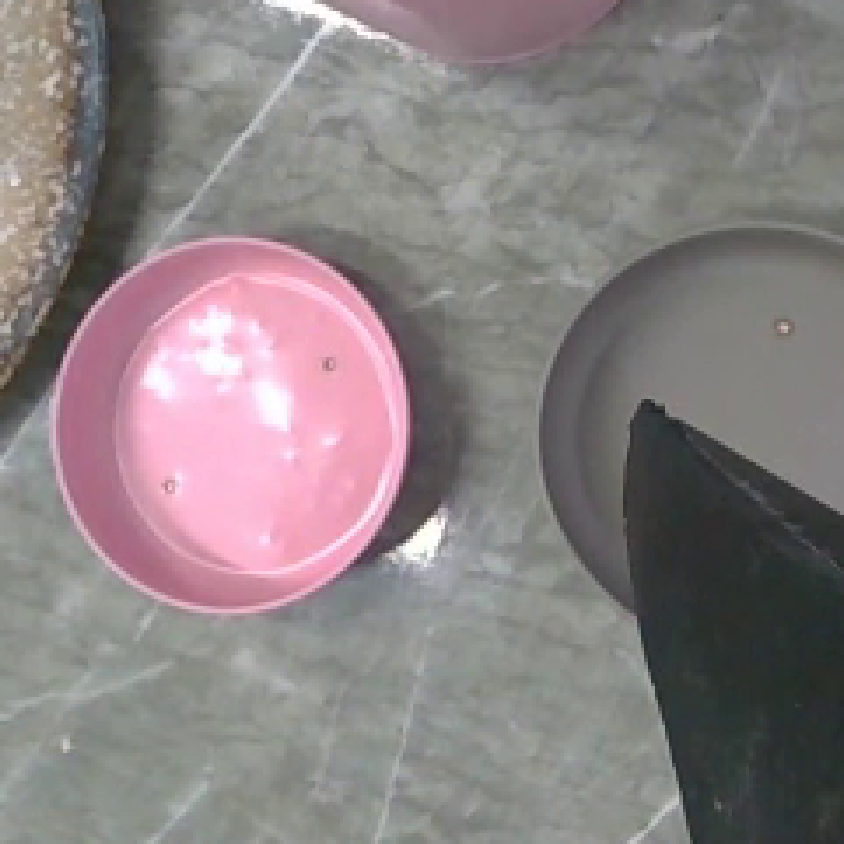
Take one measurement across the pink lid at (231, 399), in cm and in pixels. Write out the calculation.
Actual size ≈ 11.2 cm
Edges: (231, 239), (231, 611)
Size in pixels = 611 - 239 = 372 px
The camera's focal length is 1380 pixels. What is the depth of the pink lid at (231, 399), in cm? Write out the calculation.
Depth = focal length × actual size / size in pixels = 1380 × 11.2 / 372 = 41.5 cm
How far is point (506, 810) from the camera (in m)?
0.407
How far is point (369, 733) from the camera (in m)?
0.425
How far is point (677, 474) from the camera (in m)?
0.129
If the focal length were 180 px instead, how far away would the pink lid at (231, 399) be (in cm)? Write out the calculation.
Depth = focal length × actual size / size in pixels = 180 × 11.2 / 372 = 5.4 cm
